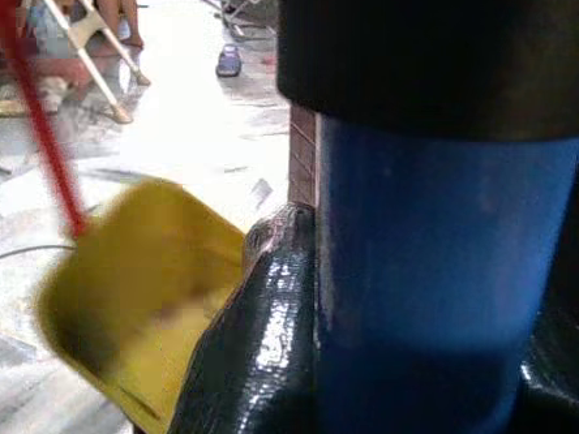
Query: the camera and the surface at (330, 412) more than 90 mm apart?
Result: No.
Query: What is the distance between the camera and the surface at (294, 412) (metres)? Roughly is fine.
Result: 0.06
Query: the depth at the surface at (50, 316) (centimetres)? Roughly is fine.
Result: 50
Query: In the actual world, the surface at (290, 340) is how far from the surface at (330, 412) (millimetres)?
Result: 9
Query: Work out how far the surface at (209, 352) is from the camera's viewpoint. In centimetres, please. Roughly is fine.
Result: 6
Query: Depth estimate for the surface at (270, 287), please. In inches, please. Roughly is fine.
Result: 3
